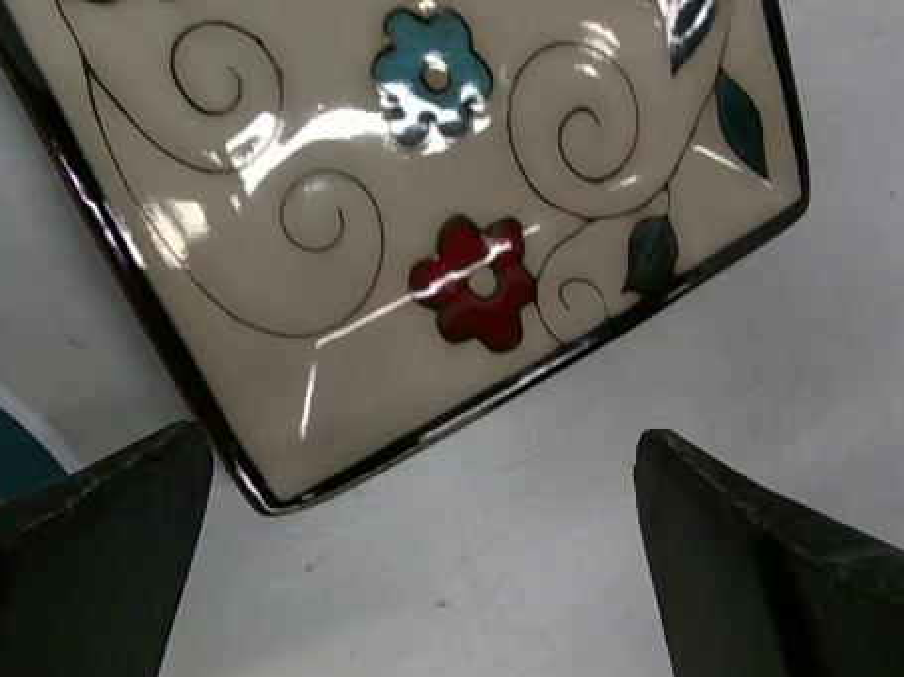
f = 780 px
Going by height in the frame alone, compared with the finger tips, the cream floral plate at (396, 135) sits higher.
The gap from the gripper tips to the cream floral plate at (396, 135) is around 10 centimetres.
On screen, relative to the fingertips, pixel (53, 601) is lower.
